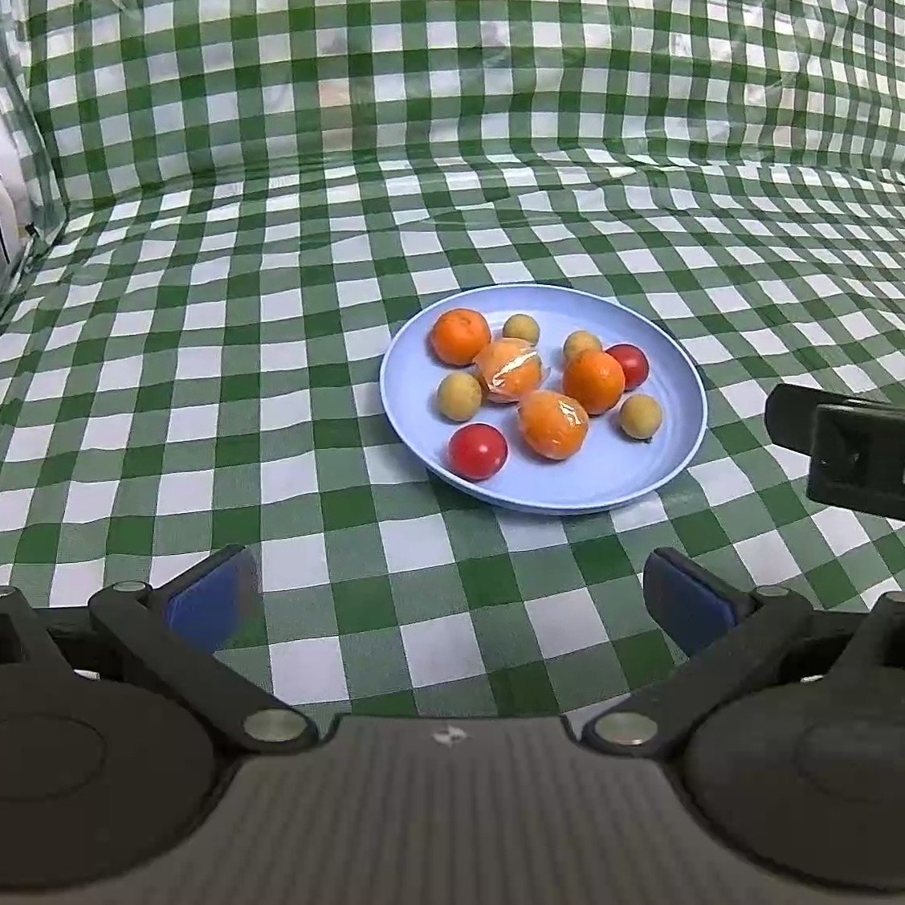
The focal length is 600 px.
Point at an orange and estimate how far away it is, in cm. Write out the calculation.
Position in the image: (458, 333)
Opposite edges: (438, 358), (478, 312)
Size in pixels = √((478 - 438)² + (358 - 312)²) = 61 px
True size ≈ 4.0 cm
Distance = focal length · true size / size in pixels = 600 · 4.0 / 61 = 39.3 cm
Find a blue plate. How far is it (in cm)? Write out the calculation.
Position in the image: (614, 471)
Opposite edges: (382, 360), (702, 437)
Size in pixels = √((702 - 382)² + (437 - 360)²) = 329 px
True size ≈ 19.8 cm
Distance = focal length · true size / size in pixels = 600 · 19.8 / 329 = 36.1 cm
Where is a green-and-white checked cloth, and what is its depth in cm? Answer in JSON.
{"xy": [293, 108], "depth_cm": 57.4}
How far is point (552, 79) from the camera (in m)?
0.618
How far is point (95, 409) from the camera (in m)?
0.352
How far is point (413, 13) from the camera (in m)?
0.546
